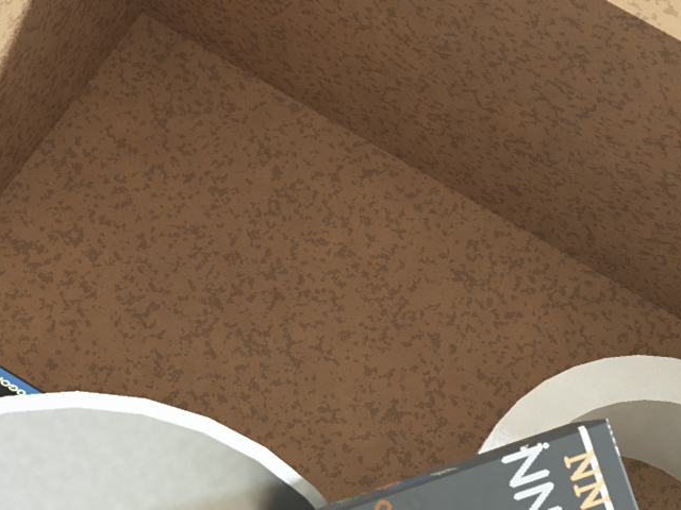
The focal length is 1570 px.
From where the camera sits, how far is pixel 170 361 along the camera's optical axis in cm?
43.4

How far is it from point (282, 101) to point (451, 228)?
0.06 m

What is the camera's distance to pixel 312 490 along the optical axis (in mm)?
337

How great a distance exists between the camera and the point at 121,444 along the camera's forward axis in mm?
323

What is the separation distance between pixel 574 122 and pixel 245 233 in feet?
0.34

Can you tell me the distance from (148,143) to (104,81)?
0.96 inches

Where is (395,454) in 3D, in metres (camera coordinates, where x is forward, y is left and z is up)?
(0.431, -0.015, -0.055)

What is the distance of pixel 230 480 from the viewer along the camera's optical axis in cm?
33.3

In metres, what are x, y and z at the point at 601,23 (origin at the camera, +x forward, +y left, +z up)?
(0.365, -0.060, 0.054)

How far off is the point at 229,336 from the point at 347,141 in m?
0.07

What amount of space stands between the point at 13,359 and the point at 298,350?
79 mm

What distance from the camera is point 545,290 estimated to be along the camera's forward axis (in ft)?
1.49

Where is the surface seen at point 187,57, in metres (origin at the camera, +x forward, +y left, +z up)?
(0.472, 0.046, 0.059)

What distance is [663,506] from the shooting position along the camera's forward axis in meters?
0.43

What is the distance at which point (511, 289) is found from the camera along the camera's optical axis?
0.45 meters

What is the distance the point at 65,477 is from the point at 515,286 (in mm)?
174

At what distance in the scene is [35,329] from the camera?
17.03 inches

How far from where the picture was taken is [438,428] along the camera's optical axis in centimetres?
43.5
